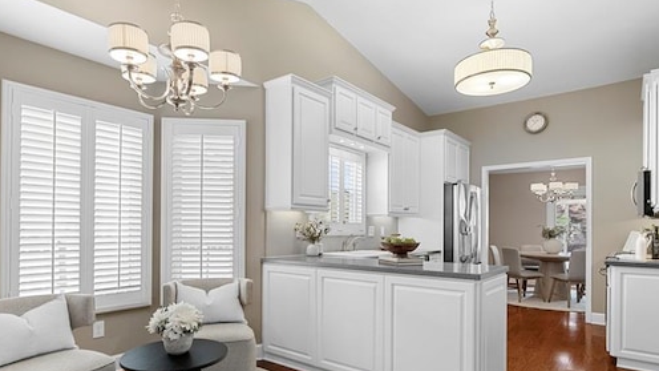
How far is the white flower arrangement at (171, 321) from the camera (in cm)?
229.7
